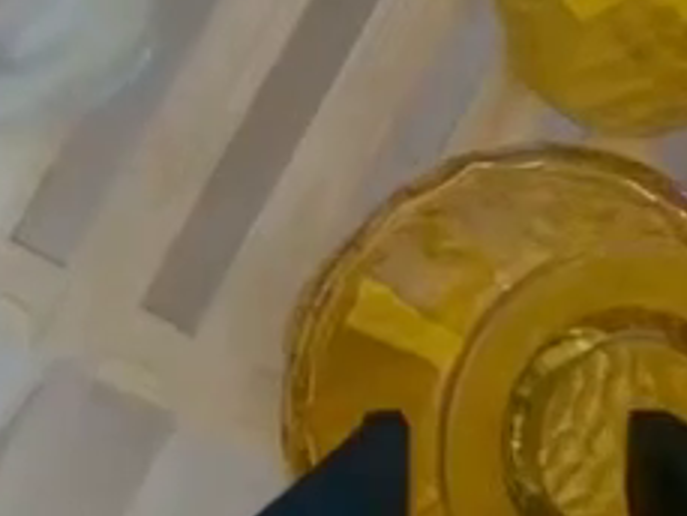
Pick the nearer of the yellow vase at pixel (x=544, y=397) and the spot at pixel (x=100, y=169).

The yellow vase at pixel (x=544, y=397)

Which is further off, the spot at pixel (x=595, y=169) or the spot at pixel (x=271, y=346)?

The spot at pixel (x=271, y=346)

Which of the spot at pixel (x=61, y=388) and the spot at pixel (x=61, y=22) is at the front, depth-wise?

The spot at pixel (x=61, y=22)

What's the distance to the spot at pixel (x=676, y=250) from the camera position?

Around 10.9 cm

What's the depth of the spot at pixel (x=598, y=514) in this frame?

Around 10.6 cm

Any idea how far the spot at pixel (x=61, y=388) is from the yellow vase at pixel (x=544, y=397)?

Around 27.5 cm

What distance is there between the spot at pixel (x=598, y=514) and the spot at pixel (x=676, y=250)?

Around 3.1 cm

